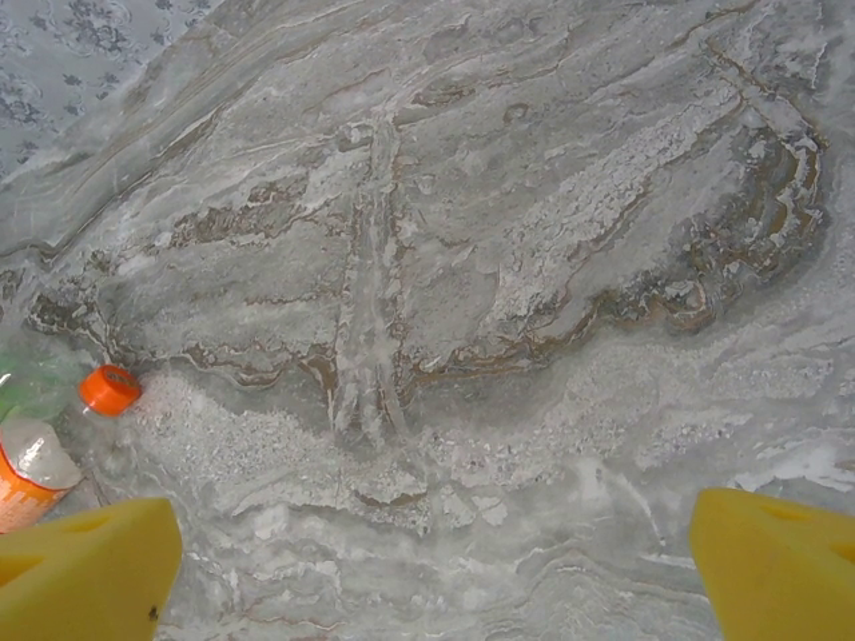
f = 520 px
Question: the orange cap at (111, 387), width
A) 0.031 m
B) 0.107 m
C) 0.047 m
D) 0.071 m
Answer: A

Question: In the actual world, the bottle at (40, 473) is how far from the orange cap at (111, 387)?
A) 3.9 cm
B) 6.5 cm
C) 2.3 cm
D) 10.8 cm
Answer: B

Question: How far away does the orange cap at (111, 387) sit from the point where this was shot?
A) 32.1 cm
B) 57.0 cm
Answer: A

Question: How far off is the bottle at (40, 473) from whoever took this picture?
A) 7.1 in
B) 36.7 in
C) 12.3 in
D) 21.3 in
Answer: C

